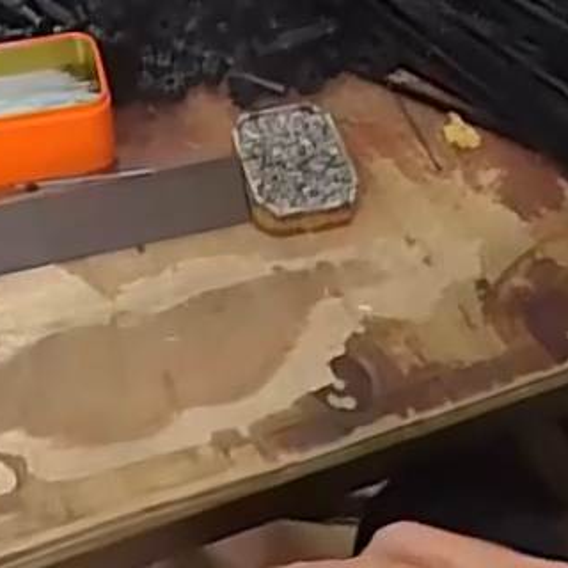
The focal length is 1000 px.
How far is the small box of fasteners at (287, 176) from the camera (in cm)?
57.9
